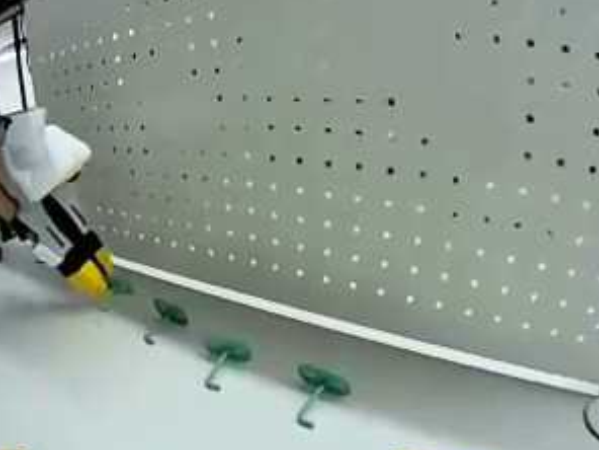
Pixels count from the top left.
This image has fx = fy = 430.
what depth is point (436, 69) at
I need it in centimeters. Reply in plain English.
Depth: 28.1 centimeters.

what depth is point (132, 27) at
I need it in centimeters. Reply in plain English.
Depth: 38.1 centimeters.

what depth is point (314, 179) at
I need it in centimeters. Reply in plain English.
Depth: 35.5 centimeters.

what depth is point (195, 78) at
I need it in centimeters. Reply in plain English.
Depth: 37.2 centimeters.

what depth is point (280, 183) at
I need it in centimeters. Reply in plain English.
Depth: 37.2 centimeters.

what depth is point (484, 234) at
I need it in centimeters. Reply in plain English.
Depth: 30.4 centimeters.

